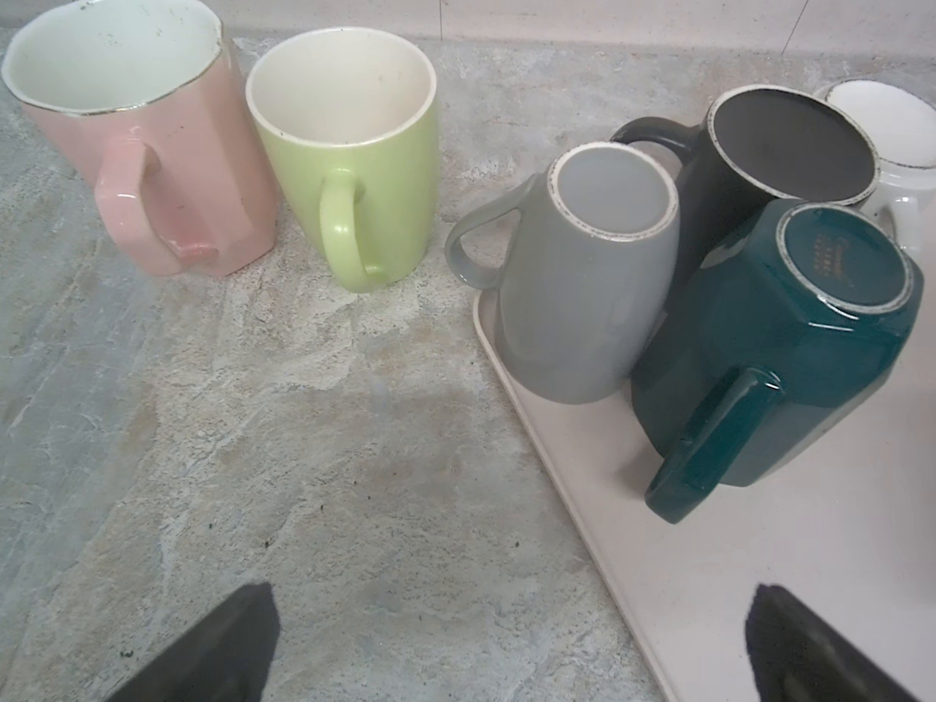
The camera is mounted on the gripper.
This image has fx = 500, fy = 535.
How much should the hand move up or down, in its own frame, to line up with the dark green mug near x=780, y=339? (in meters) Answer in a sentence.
Go 0.007 metres up.
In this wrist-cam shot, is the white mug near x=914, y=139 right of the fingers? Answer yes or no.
yes
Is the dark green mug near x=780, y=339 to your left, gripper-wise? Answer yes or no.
no
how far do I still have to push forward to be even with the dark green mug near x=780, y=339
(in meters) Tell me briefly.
0.088 metres more.
